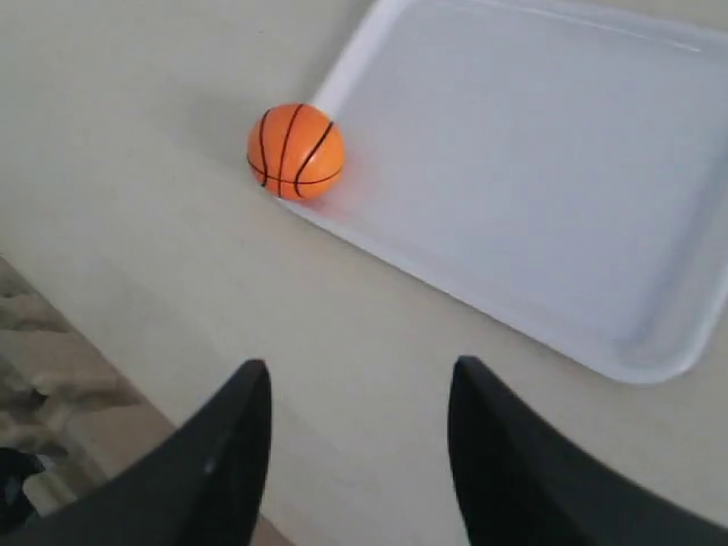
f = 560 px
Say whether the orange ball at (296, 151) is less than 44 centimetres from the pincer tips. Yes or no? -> yes
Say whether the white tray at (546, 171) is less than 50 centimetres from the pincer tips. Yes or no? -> yes
